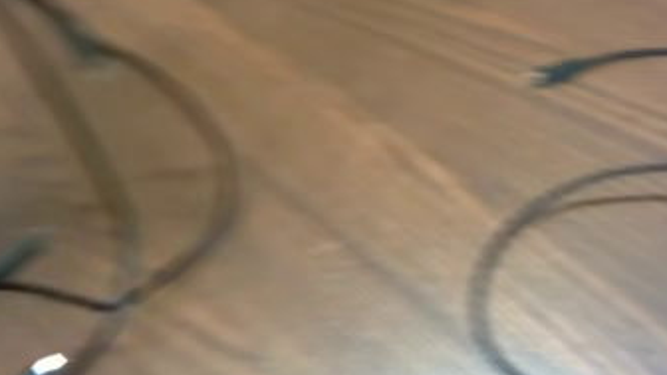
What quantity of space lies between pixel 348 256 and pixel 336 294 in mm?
25

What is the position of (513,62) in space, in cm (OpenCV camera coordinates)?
(12.1, -8.4, 44.2)

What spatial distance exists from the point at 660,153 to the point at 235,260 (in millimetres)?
269

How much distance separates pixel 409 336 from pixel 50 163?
0.283 m

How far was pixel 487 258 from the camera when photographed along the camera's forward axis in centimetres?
38.4

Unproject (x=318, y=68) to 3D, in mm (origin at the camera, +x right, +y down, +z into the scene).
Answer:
(-11, -85, 461)

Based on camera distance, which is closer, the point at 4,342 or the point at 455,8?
the point at 4,342

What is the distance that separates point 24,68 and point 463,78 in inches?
13.40

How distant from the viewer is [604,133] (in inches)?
16.13

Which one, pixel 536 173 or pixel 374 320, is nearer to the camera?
pixel 374 320

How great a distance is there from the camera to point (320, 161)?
42.7 centimetres

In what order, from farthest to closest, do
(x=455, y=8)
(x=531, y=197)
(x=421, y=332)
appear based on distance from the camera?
(x=455, y=8), (x=531, y=197), (x=421, y=332)

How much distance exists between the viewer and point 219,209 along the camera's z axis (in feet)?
1.382

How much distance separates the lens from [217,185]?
0.430m

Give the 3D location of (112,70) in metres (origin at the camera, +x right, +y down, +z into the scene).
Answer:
(-0.170, -0.090, 0.488)

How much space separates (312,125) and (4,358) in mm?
249

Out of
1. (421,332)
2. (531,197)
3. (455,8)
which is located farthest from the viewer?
(455,8)

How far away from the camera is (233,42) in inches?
19.03

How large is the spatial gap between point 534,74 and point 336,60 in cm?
13.6

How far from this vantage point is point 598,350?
0.353 meters

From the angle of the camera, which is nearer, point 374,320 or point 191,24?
point 374,320

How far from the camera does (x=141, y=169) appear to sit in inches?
17.48

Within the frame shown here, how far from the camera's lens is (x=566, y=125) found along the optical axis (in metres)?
0.416
